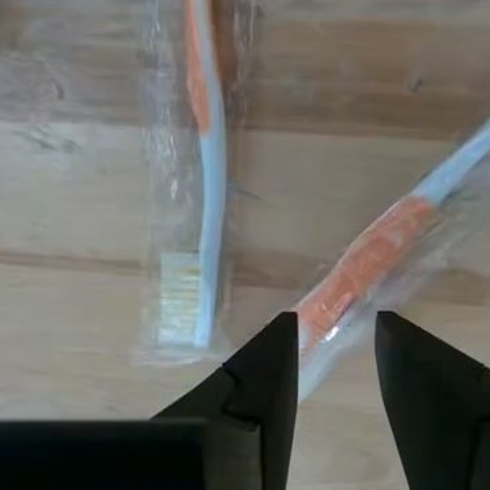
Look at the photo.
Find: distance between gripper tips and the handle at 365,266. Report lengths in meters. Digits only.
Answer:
0.025
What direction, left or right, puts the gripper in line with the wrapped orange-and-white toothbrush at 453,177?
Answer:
right
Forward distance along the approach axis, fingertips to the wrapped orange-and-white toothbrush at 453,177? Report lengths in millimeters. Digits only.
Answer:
15
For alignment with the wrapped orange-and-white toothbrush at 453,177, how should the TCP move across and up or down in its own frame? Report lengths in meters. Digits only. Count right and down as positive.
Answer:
0.031, -0.034
